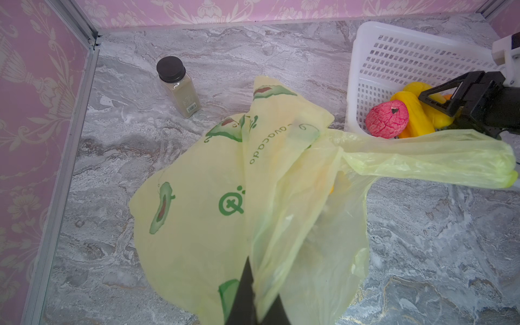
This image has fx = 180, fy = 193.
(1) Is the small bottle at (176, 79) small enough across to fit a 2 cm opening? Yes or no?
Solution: No.
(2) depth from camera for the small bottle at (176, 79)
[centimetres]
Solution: Approx. 30.2 cm.
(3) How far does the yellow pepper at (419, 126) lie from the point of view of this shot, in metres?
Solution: Approx. 0.352 m.
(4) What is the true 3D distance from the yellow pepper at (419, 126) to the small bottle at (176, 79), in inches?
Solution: Approx. 18.0 in.
